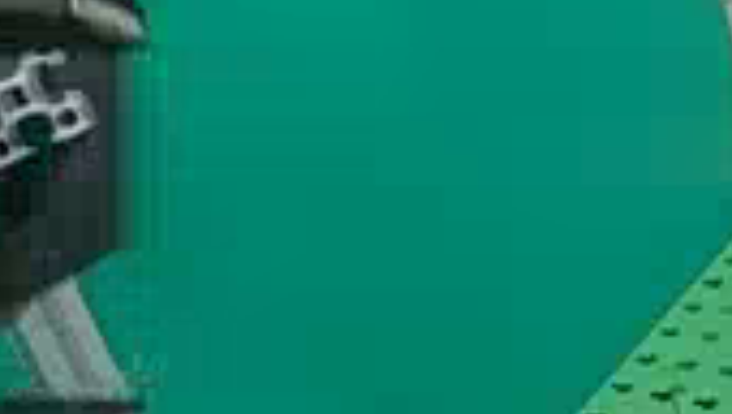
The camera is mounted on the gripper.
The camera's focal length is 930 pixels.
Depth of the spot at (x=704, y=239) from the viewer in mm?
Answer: 1064 mm
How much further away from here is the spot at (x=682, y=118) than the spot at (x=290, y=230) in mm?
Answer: 313 mm
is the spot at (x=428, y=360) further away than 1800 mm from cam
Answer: no
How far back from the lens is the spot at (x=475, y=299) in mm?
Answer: 835 mm
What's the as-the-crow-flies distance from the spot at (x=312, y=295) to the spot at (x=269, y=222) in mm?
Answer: 67 mm
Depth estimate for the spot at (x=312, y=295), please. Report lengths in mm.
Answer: 730 mm
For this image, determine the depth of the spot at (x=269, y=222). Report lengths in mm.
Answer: 708 mm
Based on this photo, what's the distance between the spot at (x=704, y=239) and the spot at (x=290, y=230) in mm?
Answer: 572 mm
